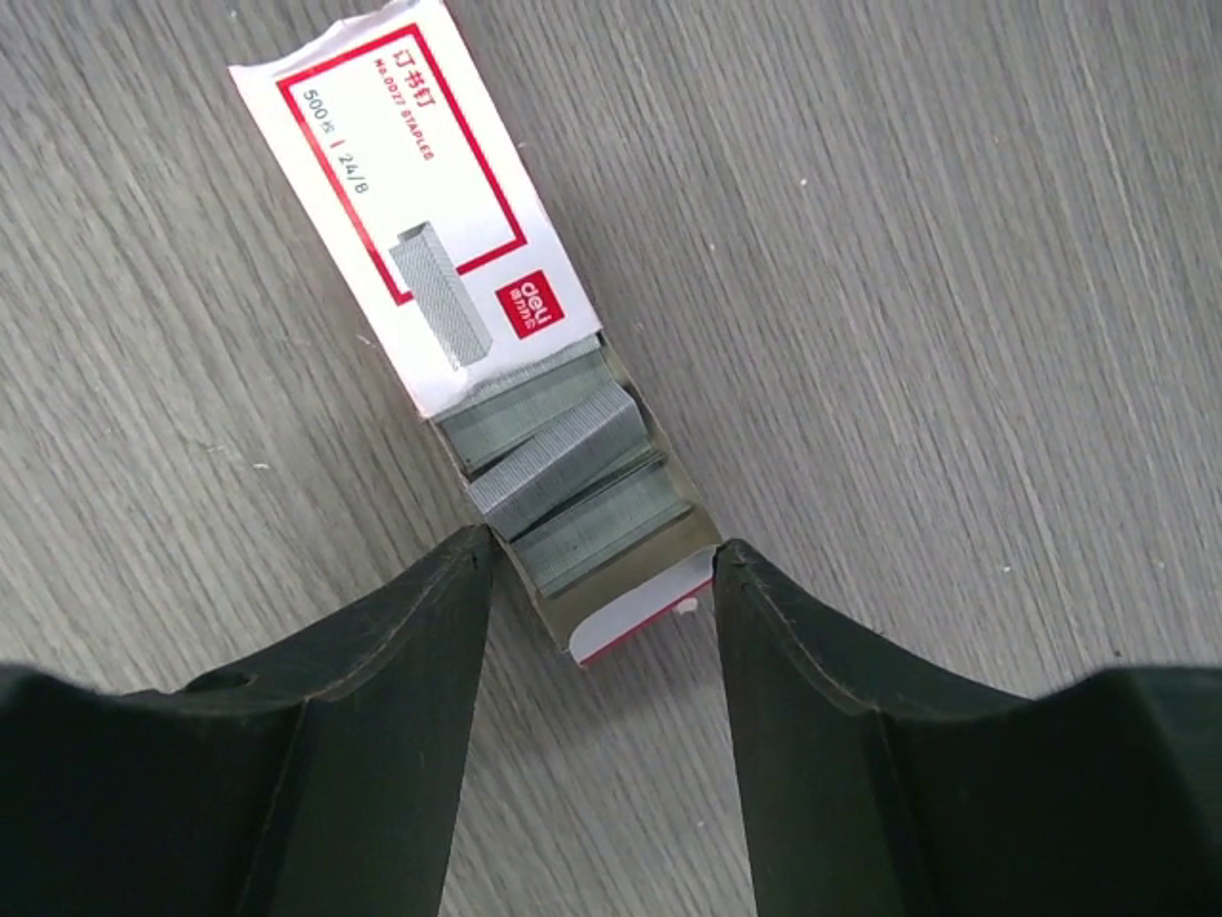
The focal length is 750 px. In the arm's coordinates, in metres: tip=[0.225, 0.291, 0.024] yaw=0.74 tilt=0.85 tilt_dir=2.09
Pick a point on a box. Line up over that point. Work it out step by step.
Box: pixel (388, 138)
Going straight down, the gripper lands at: (600, 548)
Error right in the picture ≈ -0.040 m
Error up in the picture ≈ 0.075 m
Picture right, in the arm's axes = (cos(yaw), sin(yaw)) = (cos(0.74), sin(0.74)) = (0.738, 0.674)
Picture up, in the arm's axes = (-sin(yaw), cos(yaw)) = (-0.674, 0.738)
Move = error right × picture right + error up × picture up = -0.040 × (0.738, 0.674) + 0.075 × (-0.674, 0.738) = (-0.080, 0.028) m
Goal = tip + move = (0.225, 0.291) + (-0.080, 0.028) = (0.145, 0.319) m
Length of the move = √((-0.080)² + 0.028²) = 0.085 m
Already lined up (within 0.02 m)? 0.085 ≥ 0.02, so no
